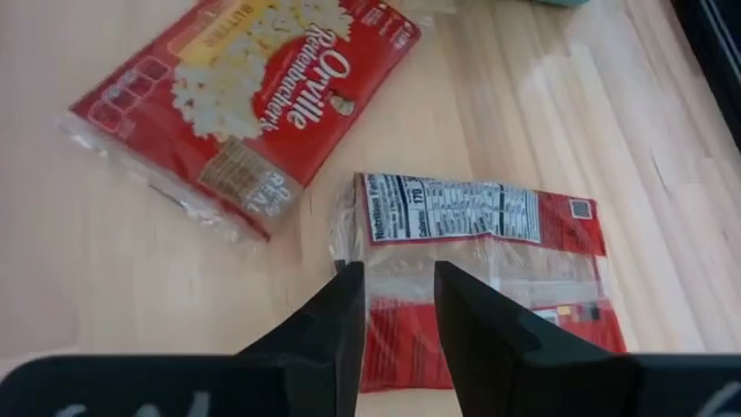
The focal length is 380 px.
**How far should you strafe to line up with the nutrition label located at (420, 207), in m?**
right: 0.017

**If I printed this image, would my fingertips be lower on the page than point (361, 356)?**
No.

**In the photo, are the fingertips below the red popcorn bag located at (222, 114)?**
Yes.

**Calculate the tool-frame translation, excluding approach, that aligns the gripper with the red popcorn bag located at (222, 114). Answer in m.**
left: 0.079 / up: 0.037

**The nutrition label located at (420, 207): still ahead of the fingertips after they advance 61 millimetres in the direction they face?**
Yes.

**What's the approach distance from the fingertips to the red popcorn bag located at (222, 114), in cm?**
8.5

